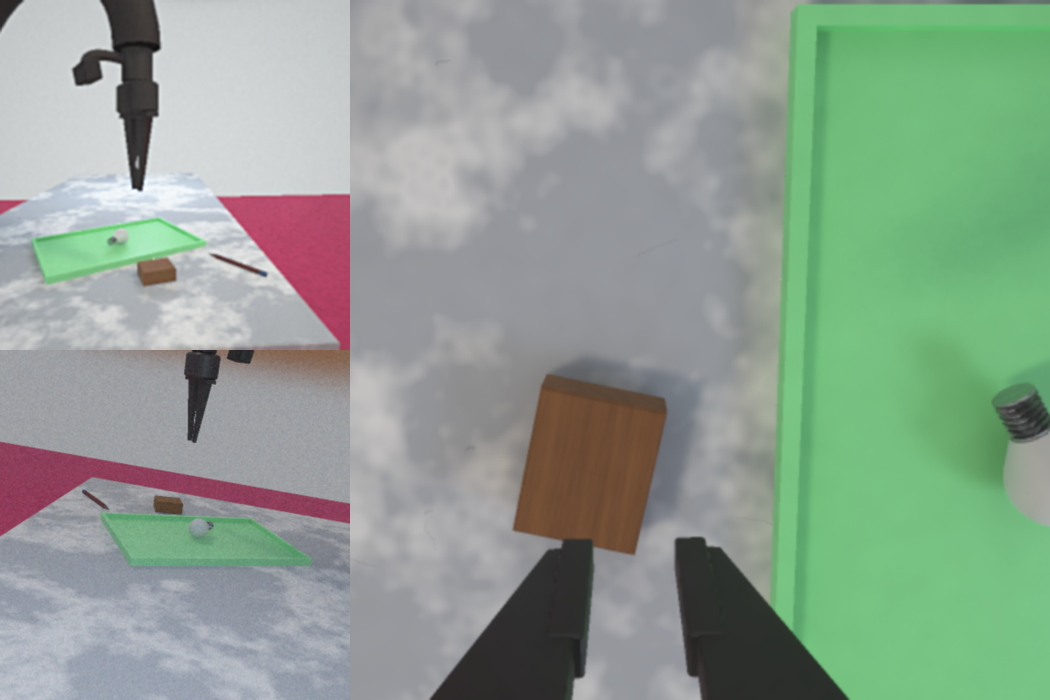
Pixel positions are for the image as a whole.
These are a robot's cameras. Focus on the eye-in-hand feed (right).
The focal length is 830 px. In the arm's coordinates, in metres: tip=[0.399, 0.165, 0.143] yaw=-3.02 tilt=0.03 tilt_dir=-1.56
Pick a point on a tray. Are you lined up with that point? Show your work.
Tray: at (923, 346)
Where the gripper would land: (630, 407)
Gap right in the picture ≈ 0.097 m
Gap up in the picture ≈ 0.014 m
Picture right, in the arm's axes = (cos(yaw), sin(yaw)) = (cos(-3.02), sin(-3.02)) = (-0.993, -0.121)
Picture up, in the arm's axes = (-sin(yaw), cos(yaw)) = (0.121, -0.993)
Move = gap right * picture right + gap up * picture up = 0.097 * (-0.993, -0.121) + 0.014 * (0.121, -0.993) = (-0.095, -0.026) m
New position = tip + move = (0.399, 0.165) + (-0.095, -0.026) = (0.304, 0.139) m
Distance to move = sqrt((-0.095)^2 + (-0.026)^2) = 0.098 m
Lined up (within 0.02 m)? 0.098 >= 0.02, so no
